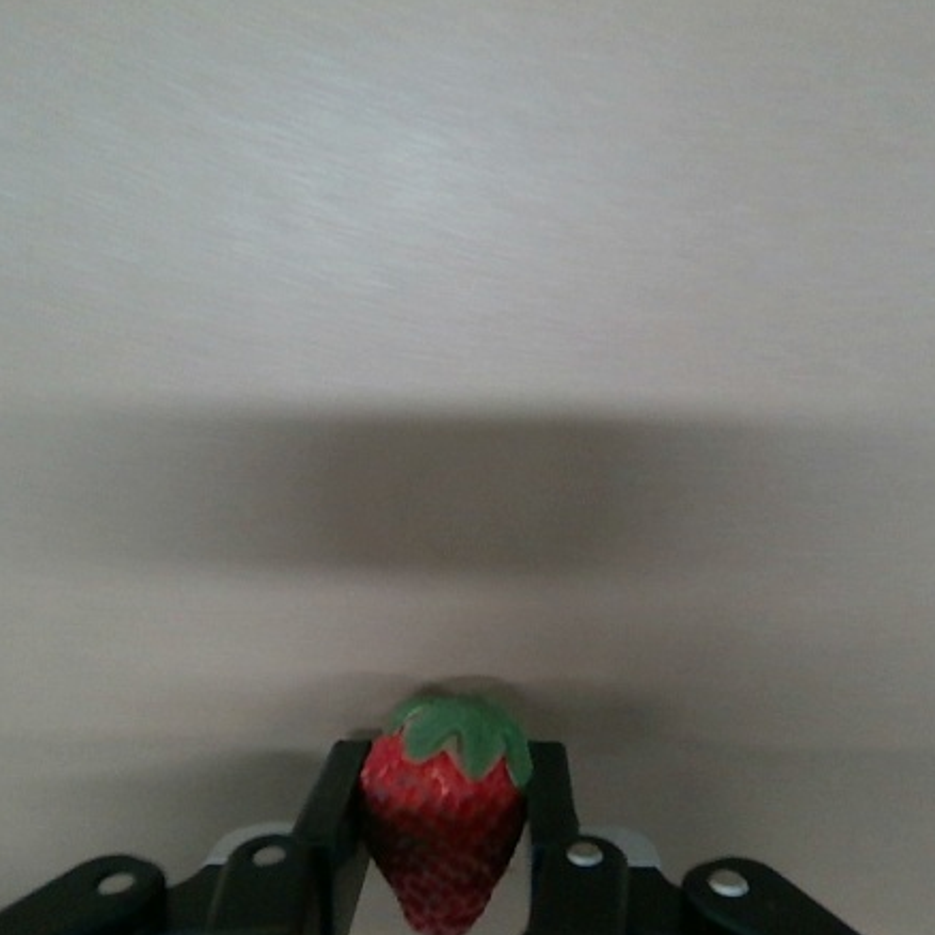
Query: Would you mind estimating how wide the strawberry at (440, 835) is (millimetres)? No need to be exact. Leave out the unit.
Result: 29
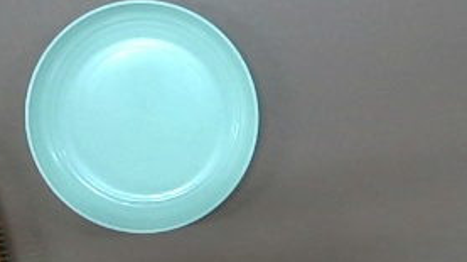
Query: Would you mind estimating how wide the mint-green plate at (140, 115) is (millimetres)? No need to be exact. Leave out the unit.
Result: 198
